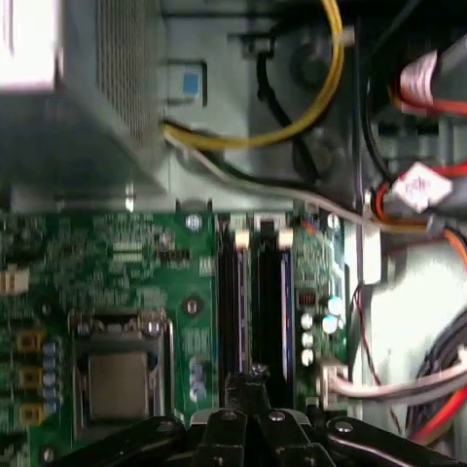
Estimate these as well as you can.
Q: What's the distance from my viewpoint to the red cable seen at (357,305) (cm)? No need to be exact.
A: 21 centimeters
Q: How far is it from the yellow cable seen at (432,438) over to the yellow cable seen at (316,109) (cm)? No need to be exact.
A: 14 centimeters
